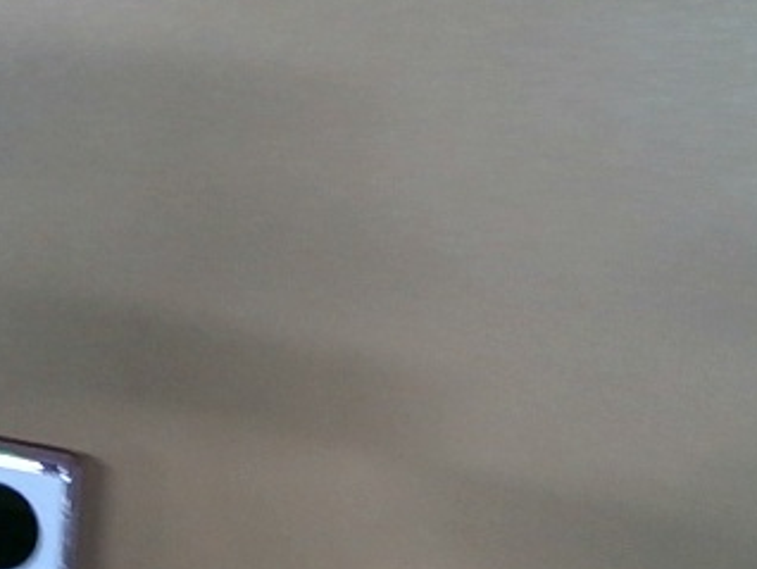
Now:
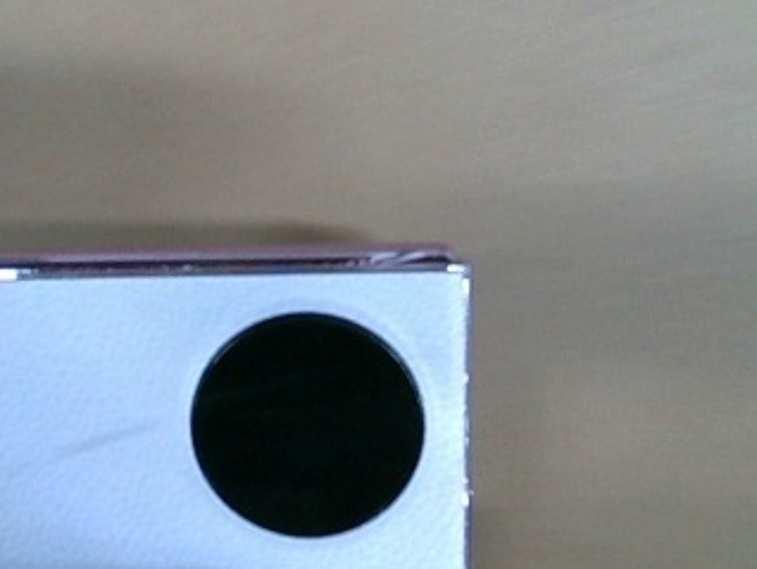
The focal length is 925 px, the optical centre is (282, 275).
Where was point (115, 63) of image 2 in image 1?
[30, 251]
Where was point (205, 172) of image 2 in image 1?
[77, 313]
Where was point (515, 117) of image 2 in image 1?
[243, 296]
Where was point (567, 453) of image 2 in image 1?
[277, 486]
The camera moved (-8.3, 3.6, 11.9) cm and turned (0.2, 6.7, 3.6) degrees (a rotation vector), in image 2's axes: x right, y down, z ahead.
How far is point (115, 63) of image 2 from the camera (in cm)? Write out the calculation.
Match in image 1: (30, 251)
Lens distortion: small
Without the rotation = (30, 251) rotated by (-0.2, -6.7, -3.6) degrees = (-91, 273)
Shift in y = 273 - 63 = 210 px
Pixels from centre = 273 - 275 = -2 px
Depth = (focal length · move down - pixels from centre · move ahead) / shift = (925 · 3.6 - (-2) · 11.9) / 210 = (3330 - (-23.8)) / 210 = 3353.8 / 210 = 16.0 cm
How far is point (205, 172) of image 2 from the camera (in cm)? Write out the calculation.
Match in image 1: (77, 313)
Lens distortion: small
Without the rotation = (77, 313) rotated by (-0.2, -6.7, -3.6) degrees = (-37, 334)
Shift in x = -37 - 205 = -242 px
Pixels from centre = -37 - 282 = -319 px
Depth = (focal length · move right - pixels from centre · move ahead) / shift = (925 · (-8.3) - (-319) · 11.9) / (-242) = (-7677.5 - (-3796.1)) / (-242) = -3881.4 / (-242) = 16.0 cm
